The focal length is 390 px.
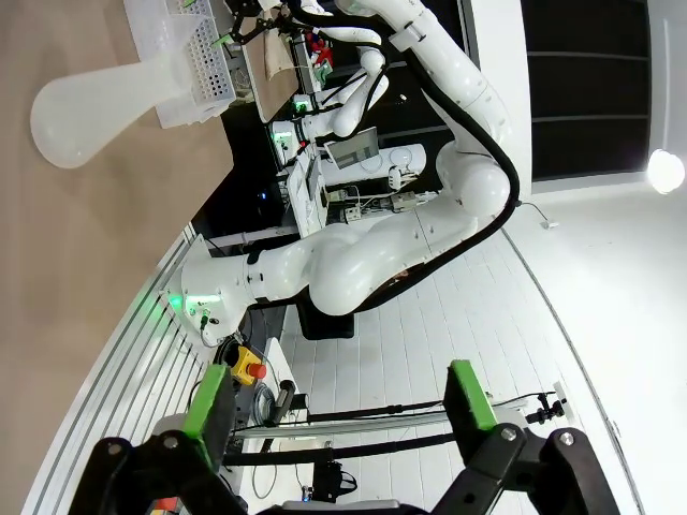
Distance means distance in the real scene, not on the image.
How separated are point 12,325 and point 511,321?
3419mm

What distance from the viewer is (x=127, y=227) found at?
1.478ft

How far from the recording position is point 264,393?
1012 mm

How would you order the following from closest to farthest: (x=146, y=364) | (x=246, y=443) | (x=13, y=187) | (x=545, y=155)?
1. (x=13, y=187)
2. (x=146, y=364)
3. (x=246, y=443)
4. (x=545, y=155)

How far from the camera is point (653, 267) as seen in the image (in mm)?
3086

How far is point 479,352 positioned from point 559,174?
122.08 inches

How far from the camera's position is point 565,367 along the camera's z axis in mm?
2613

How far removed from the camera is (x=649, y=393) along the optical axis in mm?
2155

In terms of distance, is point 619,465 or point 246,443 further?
point 619,465

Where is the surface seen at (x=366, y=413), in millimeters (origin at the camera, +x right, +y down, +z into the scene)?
(96, 581, 1436)

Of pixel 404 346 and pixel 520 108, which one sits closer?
pixel 404 346

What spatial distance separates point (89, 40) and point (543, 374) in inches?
123.98

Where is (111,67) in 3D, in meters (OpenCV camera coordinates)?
(-0.318, -0.272, 0.420)

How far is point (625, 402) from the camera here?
2185mm

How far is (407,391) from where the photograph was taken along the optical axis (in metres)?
2.854

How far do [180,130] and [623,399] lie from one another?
3105 mm

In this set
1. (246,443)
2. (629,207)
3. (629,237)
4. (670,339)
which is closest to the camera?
(246,443)

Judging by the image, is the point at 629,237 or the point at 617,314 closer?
the point at 617,314

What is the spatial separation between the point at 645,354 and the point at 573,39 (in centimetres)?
363.2

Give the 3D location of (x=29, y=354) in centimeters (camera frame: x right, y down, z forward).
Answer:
(-28.3, 8.2, 26.3)

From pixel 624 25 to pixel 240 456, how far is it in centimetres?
568.4

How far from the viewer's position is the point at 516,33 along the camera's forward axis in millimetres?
3502

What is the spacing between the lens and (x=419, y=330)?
3.330 m
